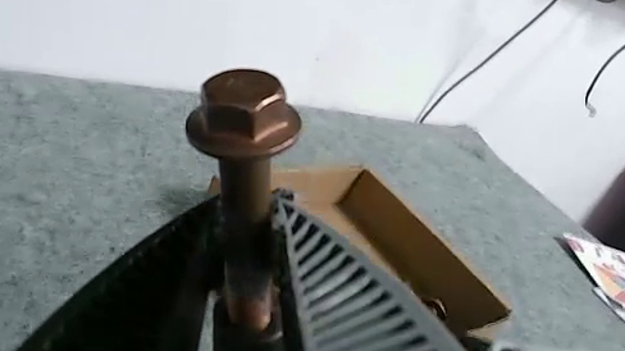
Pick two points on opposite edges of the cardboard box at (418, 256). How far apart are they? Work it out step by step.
Physical span ≈ 16.1 cm
Edges: (308, 167), (498, 321)
Span in the image = √((498 - 308)² + (321 - 167)²) = 245 px
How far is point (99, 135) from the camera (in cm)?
43.1
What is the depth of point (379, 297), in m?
0.100
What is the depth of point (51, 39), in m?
0.467
